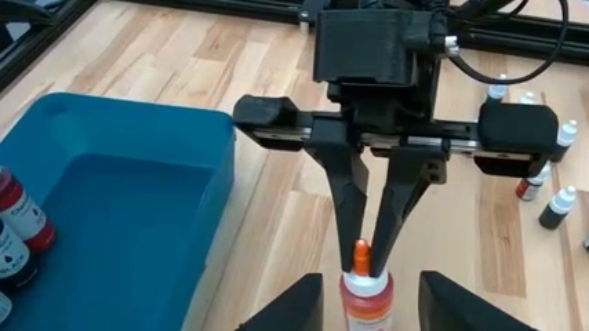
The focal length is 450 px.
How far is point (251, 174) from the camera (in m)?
0.447
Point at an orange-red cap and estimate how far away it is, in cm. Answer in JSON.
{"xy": [363, 248], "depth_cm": 26.4}
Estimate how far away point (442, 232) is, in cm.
41.2
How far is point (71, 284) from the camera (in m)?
0.363
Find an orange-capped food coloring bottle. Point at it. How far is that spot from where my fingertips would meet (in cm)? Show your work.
Where the fingertips would meet: at (375, 294), depth ≈ 11.0 cm
Orange-capped food coloring bottle: at (366, 290), depth ≈ 27.0 cm
Ahead = object depth − fingertip depth = 27.0 − 11.0 = 16.0 cm
Right of the fingertips ≈ 0.9 cm
Down from the fingertips ≈ 2.6 cm
Total distance = √(ahead² + right² + down²) = √(16.0² + 0.9² + 2.6²) = 16.2 cm
